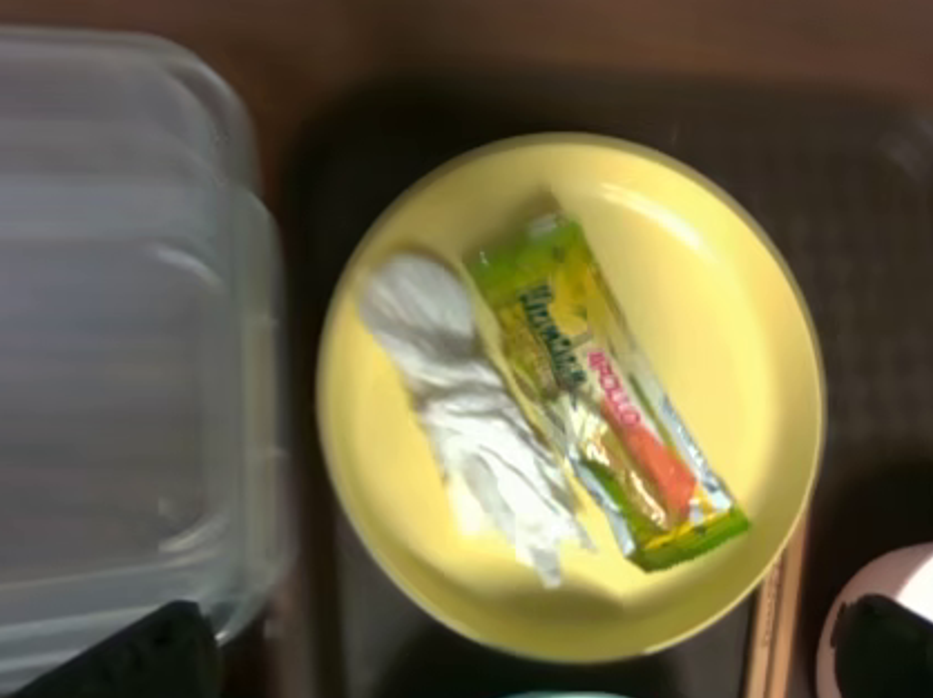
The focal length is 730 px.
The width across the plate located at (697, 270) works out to 0.18 m.
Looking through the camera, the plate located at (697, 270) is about 0.29 m away.
